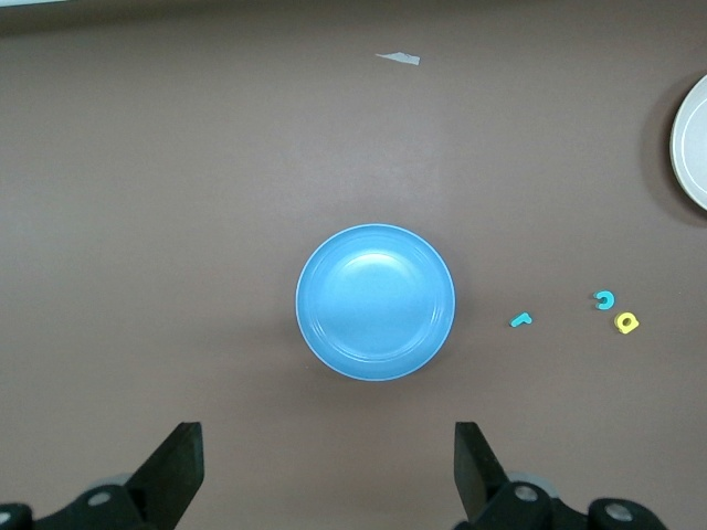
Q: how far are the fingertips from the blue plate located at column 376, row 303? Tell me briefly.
That's about 0.385 meters.
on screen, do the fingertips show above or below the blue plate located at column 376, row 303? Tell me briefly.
The fingertips appear below the blue plate located at column 376, row 303 in the picture.
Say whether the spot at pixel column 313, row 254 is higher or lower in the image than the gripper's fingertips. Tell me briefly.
In the image, the spot at pixel column 313, row 254 appears higher than the gripper's fingertips.
